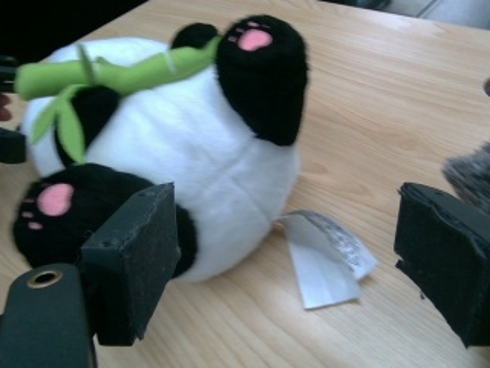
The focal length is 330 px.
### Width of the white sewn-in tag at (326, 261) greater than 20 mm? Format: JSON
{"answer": true}

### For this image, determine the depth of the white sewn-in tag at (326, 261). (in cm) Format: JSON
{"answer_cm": 21.1}

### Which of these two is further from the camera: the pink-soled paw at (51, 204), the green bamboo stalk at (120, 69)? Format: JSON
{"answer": "green bamboo stalk"}

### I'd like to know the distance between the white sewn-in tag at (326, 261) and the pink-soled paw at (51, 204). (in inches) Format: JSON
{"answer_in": 6.1}

